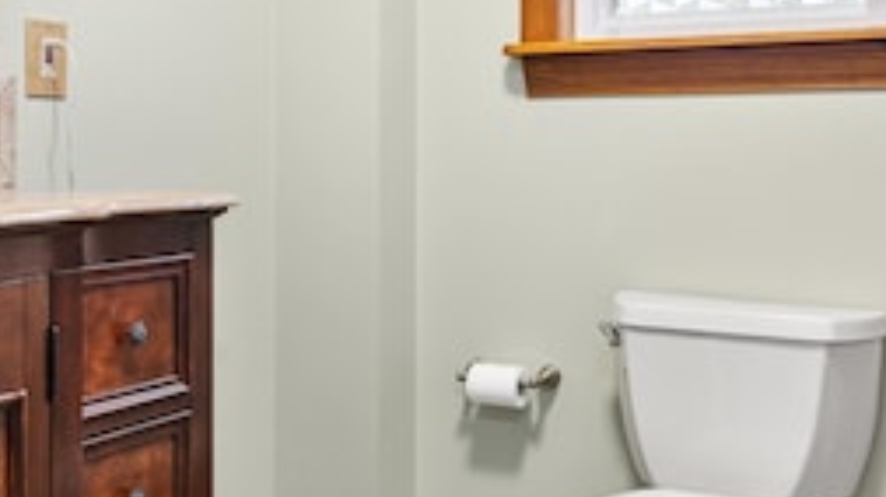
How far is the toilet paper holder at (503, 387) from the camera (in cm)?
236.5
